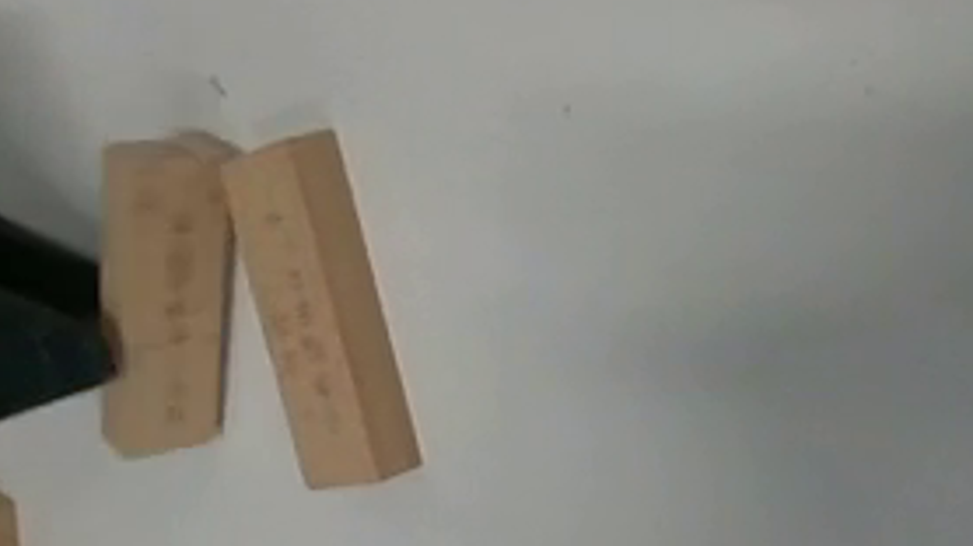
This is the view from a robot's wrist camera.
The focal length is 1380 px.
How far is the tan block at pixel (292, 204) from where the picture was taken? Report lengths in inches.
Approximately 11.4 in
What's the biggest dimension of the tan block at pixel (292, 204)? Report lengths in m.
Approximately 0.074 m
